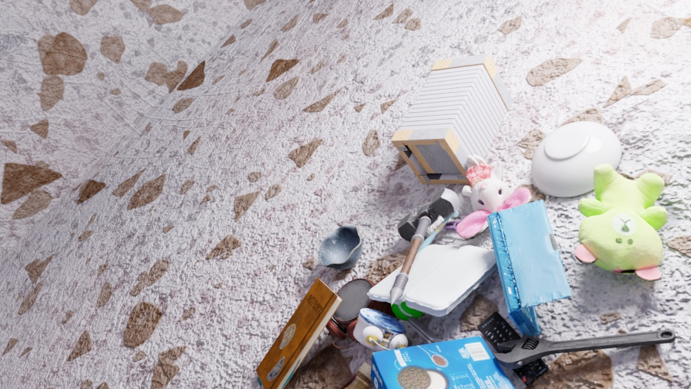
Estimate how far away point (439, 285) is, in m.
1.147
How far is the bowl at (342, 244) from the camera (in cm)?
138.9
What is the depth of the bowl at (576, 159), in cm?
121.5
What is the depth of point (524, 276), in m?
1.039
